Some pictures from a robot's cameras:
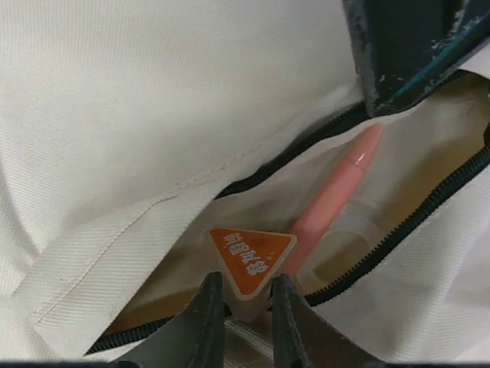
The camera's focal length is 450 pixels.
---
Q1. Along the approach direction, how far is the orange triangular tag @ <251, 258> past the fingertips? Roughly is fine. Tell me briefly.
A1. 9 mm.

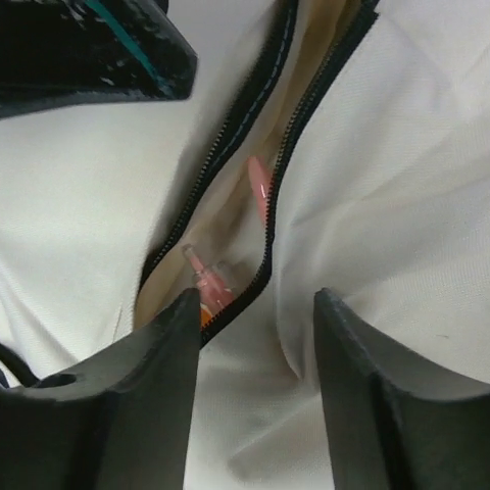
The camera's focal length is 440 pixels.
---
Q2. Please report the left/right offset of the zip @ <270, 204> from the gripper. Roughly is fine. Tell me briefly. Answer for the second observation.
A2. It's 5 mm to the right.

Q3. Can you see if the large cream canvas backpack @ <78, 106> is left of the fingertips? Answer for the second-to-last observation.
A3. Yes

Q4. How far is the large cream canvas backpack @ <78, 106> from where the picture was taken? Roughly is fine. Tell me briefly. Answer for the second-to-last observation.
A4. Looks like 160 mm.

